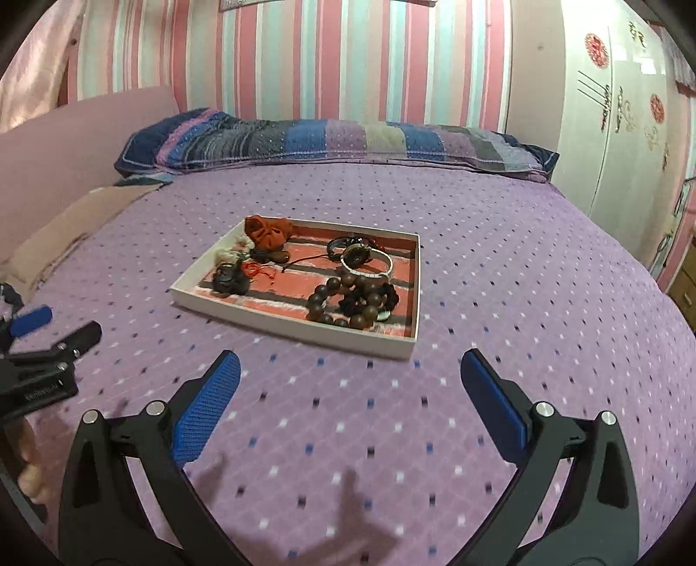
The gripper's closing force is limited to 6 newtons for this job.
Depth reading at the spot located at (x=339, y=139) (millimetres)? No need to be exact. Tell me briefly.
It's about 983 mm away.
What is the depth value of the shallow white tray located at (x=296, y=330) (millimetres)? No need to be exact. Tell me briefly.
I'd say 295 mm.
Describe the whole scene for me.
A shallow, pale box holding hair ties and bracelets sits on a bed with a purple spotted cover. A folded, multicoloured blanket or quilt lies along the far side, in front of a striped backdrop. Black gripper fingers with blue pads reach in from the bottom, and part of another gripper shows at the left.
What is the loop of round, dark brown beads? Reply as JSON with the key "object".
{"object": "beaded bracelet"}
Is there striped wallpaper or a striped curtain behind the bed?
Yes, there are vertical stripes behind the bed.
Give me the range from the camera to the rust scrunchie located at (x=268, y=231). (Unit: millimetres) No need to be exact. Tell me briefly.
I'd say 453 mm.
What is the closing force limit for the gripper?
The closing force limit is 6 newtons.
